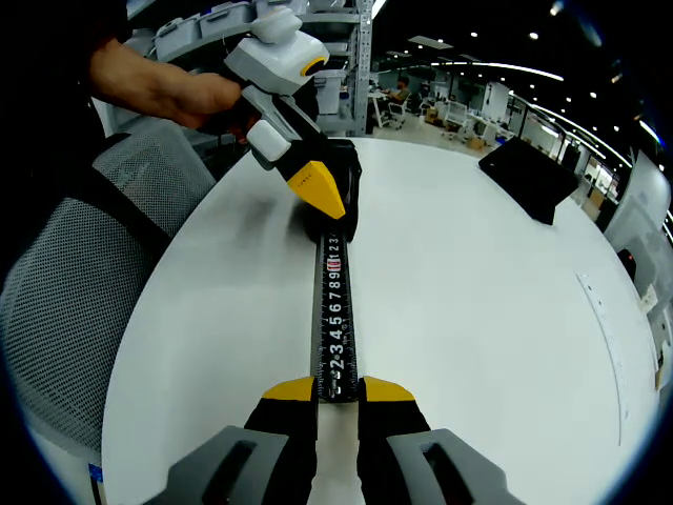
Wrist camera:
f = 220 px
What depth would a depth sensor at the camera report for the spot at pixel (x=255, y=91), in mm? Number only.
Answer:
129
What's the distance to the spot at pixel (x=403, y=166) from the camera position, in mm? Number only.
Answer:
356
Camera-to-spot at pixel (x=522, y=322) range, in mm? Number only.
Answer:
153
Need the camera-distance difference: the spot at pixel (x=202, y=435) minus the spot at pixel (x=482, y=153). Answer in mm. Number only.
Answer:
-2706
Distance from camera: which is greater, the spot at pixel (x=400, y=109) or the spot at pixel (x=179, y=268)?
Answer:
spot at pixel (x=400, y=109)
